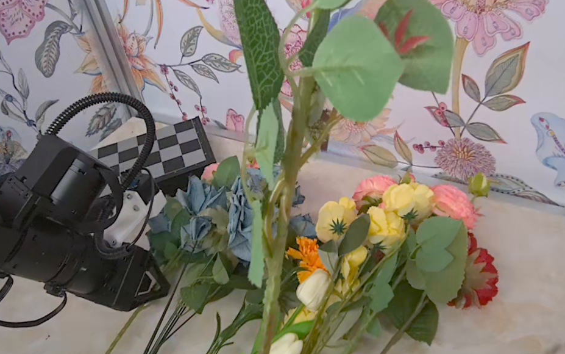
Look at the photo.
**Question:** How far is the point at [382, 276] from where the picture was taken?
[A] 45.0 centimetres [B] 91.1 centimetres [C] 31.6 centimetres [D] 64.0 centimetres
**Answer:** A

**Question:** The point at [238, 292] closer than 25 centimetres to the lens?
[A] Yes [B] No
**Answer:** B

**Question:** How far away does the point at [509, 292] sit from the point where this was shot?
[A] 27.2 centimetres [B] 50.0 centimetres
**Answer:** B

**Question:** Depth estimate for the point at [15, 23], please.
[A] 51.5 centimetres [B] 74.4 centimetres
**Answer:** B

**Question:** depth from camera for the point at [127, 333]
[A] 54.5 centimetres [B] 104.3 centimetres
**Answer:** A

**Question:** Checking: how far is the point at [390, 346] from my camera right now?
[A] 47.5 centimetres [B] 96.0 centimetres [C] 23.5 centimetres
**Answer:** A

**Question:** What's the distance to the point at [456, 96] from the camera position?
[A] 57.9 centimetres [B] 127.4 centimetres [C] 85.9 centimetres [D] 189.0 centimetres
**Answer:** A

